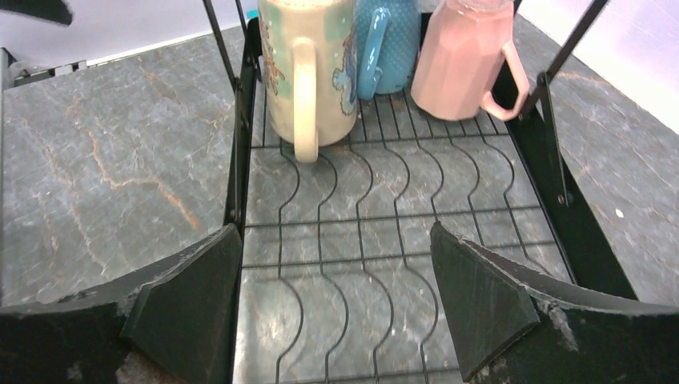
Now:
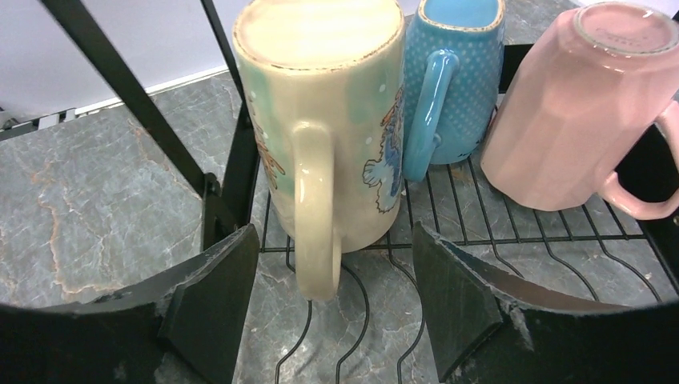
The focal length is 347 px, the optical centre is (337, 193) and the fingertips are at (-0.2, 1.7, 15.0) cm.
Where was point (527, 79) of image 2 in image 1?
[432, 27]
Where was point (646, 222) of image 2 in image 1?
[508, 122]
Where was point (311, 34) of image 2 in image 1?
out of view
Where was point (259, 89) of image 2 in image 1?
[274, 18]
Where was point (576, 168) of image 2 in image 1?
[462, 85]
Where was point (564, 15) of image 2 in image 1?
out of view
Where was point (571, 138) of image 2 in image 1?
[456, 63]
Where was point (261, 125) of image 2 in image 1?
[272, 44]
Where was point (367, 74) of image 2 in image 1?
[335, 10]
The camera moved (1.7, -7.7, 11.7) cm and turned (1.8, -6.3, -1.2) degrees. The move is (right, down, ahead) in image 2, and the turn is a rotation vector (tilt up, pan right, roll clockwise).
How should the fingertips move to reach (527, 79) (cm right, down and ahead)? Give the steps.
Same point in image 1: (432, 27)
Lens distortion: small
Without the rotation = (432, 27) rotated by (-1.8, 6.3, 1.2) degrees = (476, 37)
Parallax in x = 476 - 527 = -51 px
Pixels from centre = 476 - 337 = 139 px
Depth = (focal length * move right - pixels from centre * move ahead) / parallax = (347 * 1.7 - 139 * 11.7) / (-51) = (589.9 - 1626.3) / (-51) = -1036.4 / (-51) = 20.3 cm
Right of the camera = (x - centre x) * depth / focal length = (527 - 337) * 20.3 / 347 = 11.1 cm
Down from the camera = (y - centre y) * depth / focal length = (79 - 193) * 20.3 / 347 = -6.7 cm
From the fingertips = (right, down, depth) - fingertips = (11.1, -6.7, 20.3) - (-0.2, 1.7, 15.0) = (11.3, -8.4, 5.3) cm
Between the fingers? no
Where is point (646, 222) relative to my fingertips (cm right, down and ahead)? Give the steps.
Same point in image 1: (508, 122)
Lens distortion: small
Without the rotation = (508, 122) rotated by (-1.8, 6.3, 1.2) degrees = (559, 133)
Parallax in y = 133 - 222 = -89 px
Pixels from centre = 133 - 193 = -60 px
Depth = (focal length * move down - pixels from centre * move ahead) / parallax = (347 * (-7.7) - (-60) * 11.7) / (-89) = (-2671.9 - (-702)) / (-89) = -1969.9 / (-89) = 22.1 cm
Right of the camera ~ 19.9 cm
Down from the camera ~ 1.9 cm
From the fingertips = (right, down, depth) - fingertips = (19.9, 1.9, 22.1) - (-0.2, 1.7, 15.0) = (20.1, 0.2, 7.1) cm
Between the fingers? no
